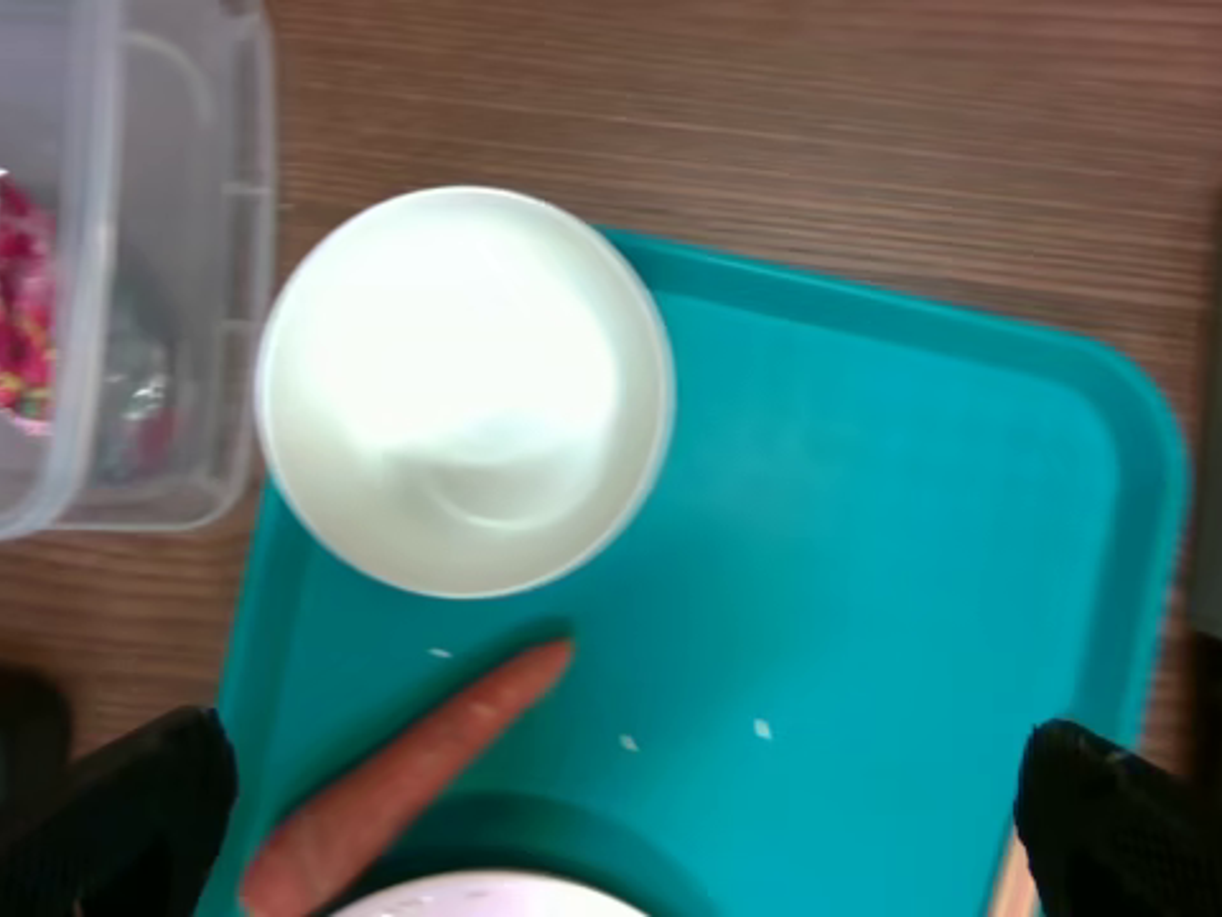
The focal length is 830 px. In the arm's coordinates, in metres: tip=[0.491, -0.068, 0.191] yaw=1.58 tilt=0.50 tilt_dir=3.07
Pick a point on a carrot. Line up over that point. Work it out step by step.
Carrot: pixel (334, 836)
Spot straight below the gripper: (600, 581)
Gap right in the picture ≈ -0.082 m
Gap up in the picture ≈ -0.077 m
Picture right, in the arm's axes = (cos(yaw), sin(yaw)) = (cos(1.58), sin(1.58)) = (-0.009, 1.000)
Picture up, in the arm's axes = (-sin(yaw), cos(yaw)) = (-1.000, -0.009)
Move = gap right * picture right + gap up * picture up = -0.082 * (-0.009, 1.000) + (-0.077) * (-1.000, -0.009) = (0.078, -0.081) m
Goal = tip + move = (0.491, -0.068) + (0.078, -0.081) = (0.569, -0.149) m
Length of the move = sqrt(0.078^2 + (-0.081)^2) = 0.112 m
Already lined up (within 0.02 m)? 0.112 >= 0.02, so no
